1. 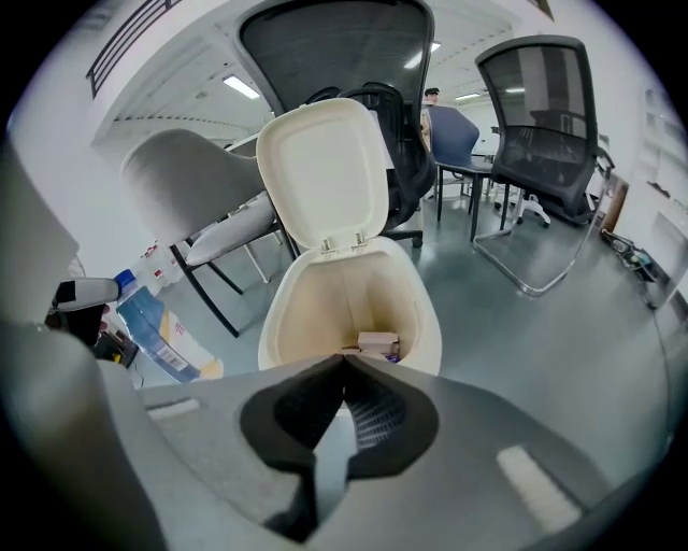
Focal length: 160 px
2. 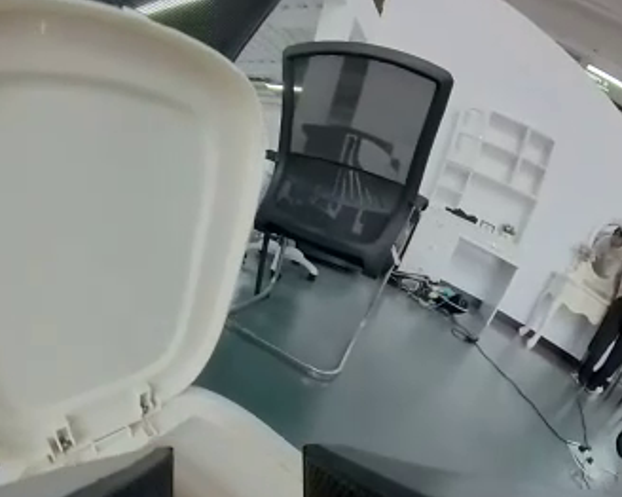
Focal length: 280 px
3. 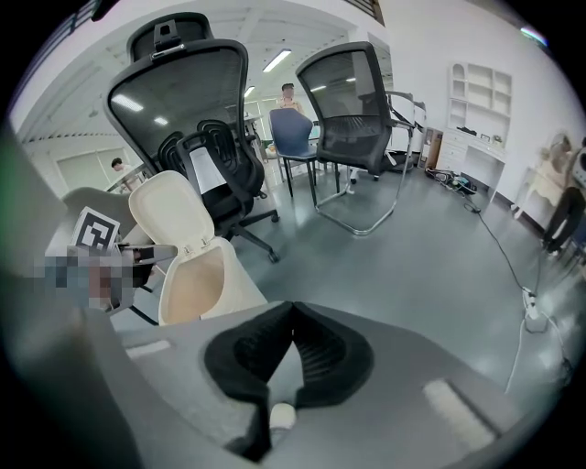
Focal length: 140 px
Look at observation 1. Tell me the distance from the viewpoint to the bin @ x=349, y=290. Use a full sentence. The distance from the camera to the bin @ x=349, y=290 comes out to 36.0 centimetres.
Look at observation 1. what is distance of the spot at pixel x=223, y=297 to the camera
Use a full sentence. From the lens, the spot at pixel x=223, y=297 is about 97.8 centimetres away.
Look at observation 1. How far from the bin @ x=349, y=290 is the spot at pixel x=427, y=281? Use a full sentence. The 3D distance between the spot at pixel x=427, y=281 and the bin @ x=349, y=290 comes to 51.3 centimetres.
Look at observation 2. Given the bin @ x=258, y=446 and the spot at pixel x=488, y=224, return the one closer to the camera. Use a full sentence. Comparing the bin @ x=258, y=446 with the spot at pixel x=488, y=224, the nearer to the camera is the bin @ x=258, y=446.
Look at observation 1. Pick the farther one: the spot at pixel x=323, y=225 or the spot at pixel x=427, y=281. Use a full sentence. When the spot at pixel x=323, y=225 and the spot at pixel x=427, y=281 are compared by camera distance, the farther is the spot at pixel x=427, y=281.
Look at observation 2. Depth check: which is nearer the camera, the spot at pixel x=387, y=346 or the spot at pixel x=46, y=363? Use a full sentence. Comparing the spot at pixel x=387, y=346 and the spot at pixel x=46, y=363, the smaller distance from the camera belongs to the spot at pixel x=46, y=363.
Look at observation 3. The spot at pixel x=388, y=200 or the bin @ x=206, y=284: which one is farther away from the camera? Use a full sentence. Of the spot at pixel x=388, y=200 and the bin @ x=206, y=284, the one farther from the camera is the spot at pixel x=388, y=200.
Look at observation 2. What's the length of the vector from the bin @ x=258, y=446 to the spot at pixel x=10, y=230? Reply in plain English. Straight-line distance, the bin @ x=258, y=446 to the spot at pixel x=10, y=230: 21.7 centimetres.
